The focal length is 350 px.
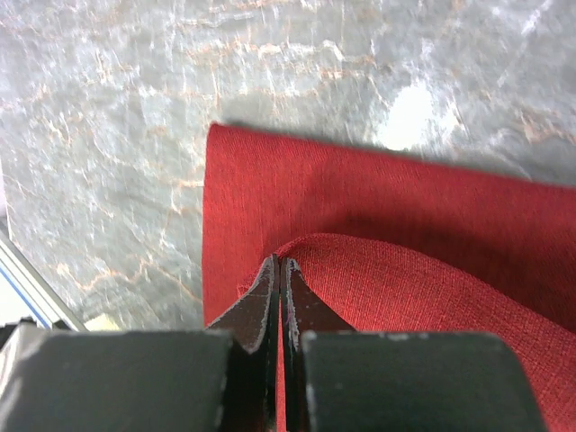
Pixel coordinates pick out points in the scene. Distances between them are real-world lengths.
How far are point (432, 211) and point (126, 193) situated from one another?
24.0 centimetres

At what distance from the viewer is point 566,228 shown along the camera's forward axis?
0.393ft

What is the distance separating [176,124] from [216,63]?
0.053m

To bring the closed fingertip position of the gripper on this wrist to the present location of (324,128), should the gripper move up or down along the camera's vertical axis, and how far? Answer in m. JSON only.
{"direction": "up", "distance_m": 0.064}

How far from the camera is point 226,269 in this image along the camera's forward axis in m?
0.215

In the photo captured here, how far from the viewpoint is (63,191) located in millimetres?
352

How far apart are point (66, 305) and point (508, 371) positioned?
0.509 metres

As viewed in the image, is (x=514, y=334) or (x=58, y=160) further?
(x=58, y=160)

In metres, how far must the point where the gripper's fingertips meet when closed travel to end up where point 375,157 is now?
0.062

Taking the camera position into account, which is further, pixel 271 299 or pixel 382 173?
pixel 382 173

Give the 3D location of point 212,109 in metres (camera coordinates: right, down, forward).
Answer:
(-0.044, -0.064, 0.209)

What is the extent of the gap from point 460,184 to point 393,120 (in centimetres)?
4.0

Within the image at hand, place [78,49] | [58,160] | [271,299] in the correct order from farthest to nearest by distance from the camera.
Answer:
[58,160], [78,49], [271,299]

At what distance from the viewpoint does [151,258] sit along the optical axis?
29.3 cm

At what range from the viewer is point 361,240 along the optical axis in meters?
0.154

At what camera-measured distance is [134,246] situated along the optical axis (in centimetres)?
30.2

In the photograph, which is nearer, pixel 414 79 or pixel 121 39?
pixel 414 79

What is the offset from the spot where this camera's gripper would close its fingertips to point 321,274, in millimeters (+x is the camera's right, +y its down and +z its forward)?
(19, 6, 17)

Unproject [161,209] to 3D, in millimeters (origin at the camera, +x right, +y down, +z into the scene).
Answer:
(-94, -6, 266)

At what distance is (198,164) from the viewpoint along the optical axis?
0.230 m

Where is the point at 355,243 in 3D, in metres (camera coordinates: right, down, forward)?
(0.031, 0.012, 0.156)

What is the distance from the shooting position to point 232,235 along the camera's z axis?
0.204 meters

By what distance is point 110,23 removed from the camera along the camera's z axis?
9.51 inches

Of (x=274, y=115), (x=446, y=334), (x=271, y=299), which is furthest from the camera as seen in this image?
(x=274, y=115)

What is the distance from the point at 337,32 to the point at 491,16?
2.38 inches

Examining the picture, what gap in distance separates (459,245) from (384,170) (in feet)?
0.140

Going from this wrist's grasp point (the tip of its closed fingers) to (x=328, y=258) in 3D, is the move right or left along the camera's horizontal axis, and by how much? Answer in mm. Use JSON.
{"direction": "right", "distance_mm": 22}
